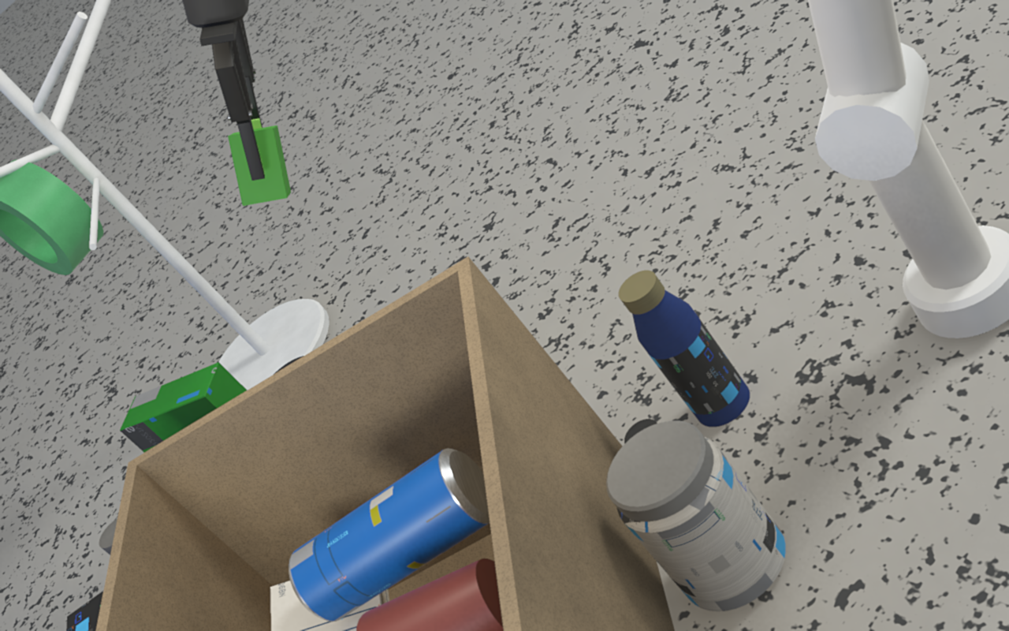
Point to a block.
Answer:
(270, 165)

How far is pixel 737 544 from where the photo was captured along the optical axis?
85.3cm

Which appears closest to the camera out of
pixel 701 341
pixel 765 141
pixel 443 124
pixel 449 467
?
pixel 449 467

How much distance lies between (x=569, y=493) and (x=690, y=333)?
0.573 ft

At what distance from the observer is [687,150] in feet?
4.259

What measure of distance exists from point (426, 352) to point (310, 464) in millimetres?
131

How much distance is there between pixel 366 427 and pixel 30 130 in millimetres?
1933

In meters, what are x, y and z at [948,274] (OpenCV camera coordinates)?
(0.296, -0.027, 0.918)

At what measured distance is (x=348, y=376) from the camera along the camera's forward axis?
0.972 metres

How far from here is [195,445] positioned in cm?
99.3

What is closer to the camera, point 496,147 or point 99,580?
point 99,580

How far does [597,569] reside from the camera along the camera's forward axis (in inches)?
32.41

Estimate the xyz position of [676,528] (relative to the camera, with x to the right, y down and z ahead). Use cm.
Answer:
(10.4, 12.8, 83.4)

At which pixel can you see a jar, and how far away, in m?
(696, 516), 0.831 m

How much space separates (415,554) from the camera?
84.6 cm

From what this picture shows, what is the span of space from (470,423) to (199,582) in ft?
0.740

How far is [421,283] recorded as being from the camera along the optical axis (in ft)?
4.624

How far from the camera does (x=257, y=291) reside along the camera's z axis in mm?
1615

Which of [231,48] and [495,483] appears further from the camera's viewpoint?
[231,48]
